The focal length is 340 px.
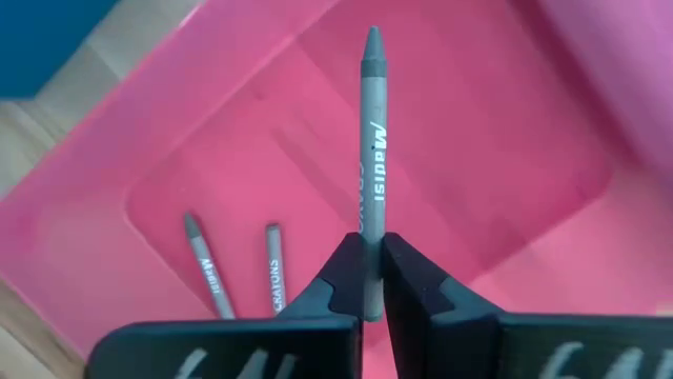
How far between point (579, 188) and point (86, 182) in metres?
0.285

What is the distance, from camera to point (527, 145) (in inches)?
7.19

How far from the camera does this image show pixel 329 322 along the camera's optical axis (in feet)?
0.117

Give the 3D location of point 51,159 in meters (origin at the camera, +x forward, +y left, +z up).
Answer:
(0.203, 0.176, 0.019)

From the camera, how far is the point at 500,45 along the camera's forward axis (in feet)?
0.572

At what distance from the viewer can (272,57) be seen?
183mm

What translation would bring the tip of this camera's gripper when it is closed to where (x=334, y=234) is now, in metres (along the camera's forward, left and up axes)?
(0.090, 0.016, -0.007)

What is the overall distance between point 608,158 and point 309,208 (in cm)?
16.4

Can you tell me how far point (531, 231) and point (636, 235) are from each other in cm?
5.7

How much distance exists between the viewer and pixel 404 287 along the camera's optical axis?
75 millimetres

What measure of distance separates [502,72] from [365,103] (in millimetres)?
116

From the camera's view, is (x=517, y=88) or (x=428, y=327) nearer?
(x=428, y=327)

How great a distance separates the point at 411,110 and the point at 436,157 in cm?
2.9

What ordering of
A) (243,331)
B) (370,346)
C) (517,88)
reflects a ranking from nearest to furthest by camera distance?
(243,331) → (517,88) → (370,346)

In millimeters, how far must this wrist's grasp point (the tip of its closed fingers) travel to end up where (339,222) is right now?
89

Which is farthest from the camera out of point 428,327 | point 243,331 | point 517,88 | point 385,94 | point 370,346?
point 370,346

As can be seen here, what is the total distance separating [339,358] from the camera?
3.6 centimetres

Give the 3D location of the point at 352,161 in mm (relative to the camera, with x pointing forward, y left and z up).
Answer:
(191, -5, 16)

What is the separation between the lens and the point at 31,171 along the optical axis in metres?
0.205

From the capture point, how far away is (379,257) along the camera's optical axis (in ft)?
0.318

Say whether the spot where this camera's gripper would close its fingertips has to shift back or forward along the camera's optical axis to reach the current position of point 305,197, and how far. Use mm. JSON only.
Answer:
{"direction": "forward", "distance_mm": 87}

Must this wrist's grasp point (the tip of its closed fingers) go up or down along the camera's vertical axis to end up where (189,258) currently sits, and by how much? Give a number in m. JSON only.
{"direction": "down", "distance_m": 0.023}

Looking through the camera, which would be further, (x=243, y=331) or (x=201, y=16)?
(x=201, y=16)

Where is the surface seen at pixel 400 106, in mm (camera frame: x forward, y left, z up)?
(184, -30, 45)

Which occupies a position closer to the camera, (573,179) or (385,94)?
(385,94)

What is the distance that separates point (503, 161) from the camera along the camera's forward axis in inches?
7.29

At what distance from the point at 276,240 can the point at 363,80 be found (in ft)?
0.402
